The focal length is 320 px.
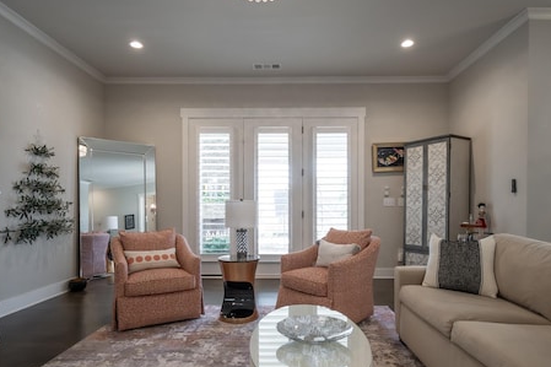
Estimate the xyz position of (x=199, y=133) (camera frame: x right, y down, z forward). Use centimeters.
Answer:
(-113, -73, 491)

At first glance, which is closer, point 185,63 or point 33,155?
point 33,155

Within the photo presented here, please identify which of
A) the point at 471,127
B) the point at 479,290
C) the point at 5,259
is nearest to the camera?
the point at 479,290

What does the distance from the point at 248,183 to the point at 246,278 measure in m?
1.91

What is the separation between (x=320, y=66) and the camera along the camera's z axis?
14.8ft

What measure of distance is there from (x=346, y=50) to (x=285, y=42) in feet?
2.57

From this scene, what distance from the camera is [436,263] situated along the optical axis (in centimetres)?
235

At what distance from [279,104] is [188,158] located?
1578 mm

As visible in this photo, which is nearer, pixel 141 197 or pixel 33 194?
pixel 33 194

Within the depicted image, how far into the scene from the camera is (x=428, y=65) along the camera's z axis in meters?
4.48

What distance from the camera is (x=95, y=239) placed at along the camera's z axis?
13.9 ft

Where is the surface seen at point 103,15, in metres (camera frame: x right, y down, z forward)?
(-1.70, -1.65, 3.38)

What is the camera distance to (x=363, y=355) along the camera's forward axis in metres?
1.38

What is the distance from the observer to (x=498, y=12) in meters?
3.27

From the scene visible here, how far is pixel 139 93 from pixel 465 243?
470 cm

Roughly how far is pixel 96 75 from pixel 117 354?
398 cm

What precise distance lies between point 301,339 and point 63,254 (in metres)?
3.66

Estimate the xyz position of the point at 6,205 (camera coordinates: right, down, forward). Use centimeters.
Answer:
(-267, 23, 325)

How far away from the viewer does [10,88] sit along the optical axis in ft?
11.1

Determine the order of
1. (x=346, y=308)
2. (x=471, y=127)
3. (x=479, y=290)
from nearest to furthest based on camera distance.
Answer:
(x=479, y=290), (x=346, y=308), (x=471, y=127)

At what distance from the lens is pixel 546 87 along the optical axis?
3.18 metres

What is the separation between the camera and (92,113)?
4.70 m
